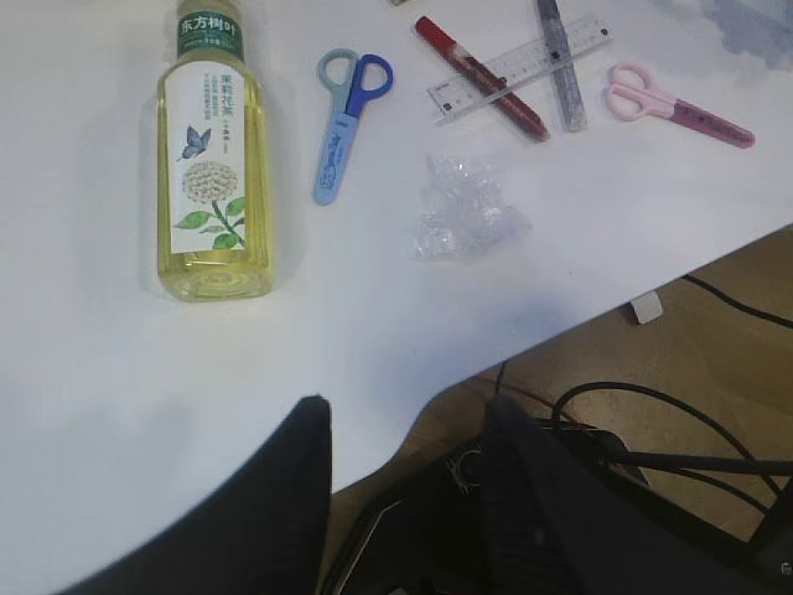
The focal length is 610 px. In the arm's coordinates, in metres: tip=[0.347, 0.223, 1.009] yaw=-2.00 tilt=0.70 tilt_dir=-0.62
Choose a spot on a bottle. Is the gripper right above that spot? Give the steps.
Bottle: pixel (213, 201)
Spot straight below the gripper: (329, 466)
Offset right in the image: about -0.072 m
Offset up in the image: about 0.134 m
Image right, in the arm's axes = (cos(yaw), sin(yaw)) = (cos(-2.00), sin(-2.00)) = (-0.416, -0.909)
Image up, in the arm's axes = (-sin(yaw), cos(yaw)) = (0.909, -0.416)
Move = offset right * image right + offset up * image up = -0.072 * (-0.416, -0.909) + 0.134 * (0.909, -0.416) = (0.152, 0.010) m
New position = tip + move = (0.347, 0.223) + (0.152, 0.010) = (0.499, 0.233) m
Distance to move = sqrt(0.152^2 + 0.010^2) = 0.152 m
Lined up (within 0.02 m)? 0.152 >= 0.02, so no
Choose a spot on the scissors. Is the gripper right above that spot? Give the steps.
Scissors: pixel (653, 99)
Spot straight below the gripper: (329, 466)
Offset right in the image: about 0.236 m
Offset up in the image: about 0.275 m
Image right, in the arm's axes = (cos(yaw), sin(yaw)) = (cos(-2.00), sin(-2.00)) = (-0.416, -0.909)
Image up, in the arm's axes = (-sin(yaw), cos(yaw)) = (0.909, -0.416)
Move = offset right * image right + offset up * image up = 0.236 * (-0.416, -0.909) + 0.275 * (0.909, -0.416) = (0.152, -0.329) m
New position = tip + move = (0.347, 0.223) + (0.152, -0.329) = (0.499, -0.106) m
Distance to move = sqrt(0.152^2 + (-0.329)^2) = 0.362 m
Lined up (within 0.02 m)? 0.362 >= 0.02, so no
